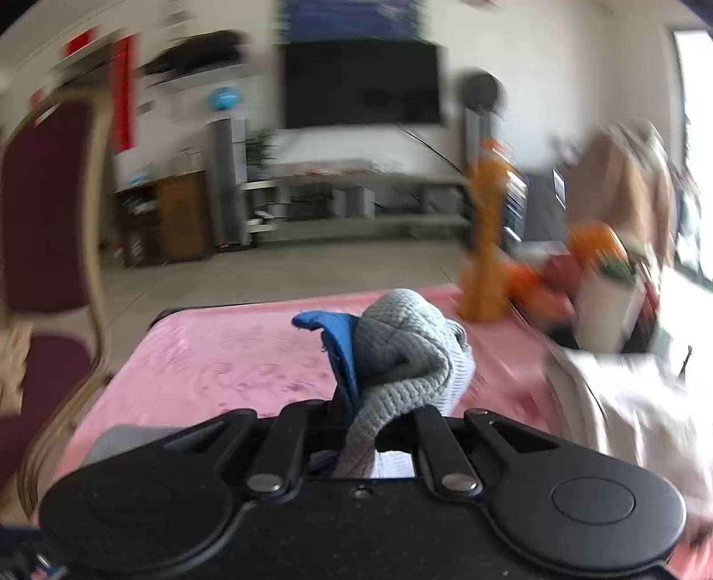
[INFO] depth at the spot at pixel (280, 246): 2.28 m
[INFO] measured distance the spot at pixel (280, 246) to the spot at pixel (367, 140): 0.98 m
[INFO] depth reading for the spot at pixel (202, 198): 1.99 m
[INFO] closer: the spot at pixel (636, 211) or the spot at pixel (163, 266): The spot at pixel (636, 211)
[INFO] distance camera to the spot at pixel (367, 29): 1.76 m
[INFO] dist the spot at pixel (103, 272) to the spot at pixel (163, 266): 0.69 m
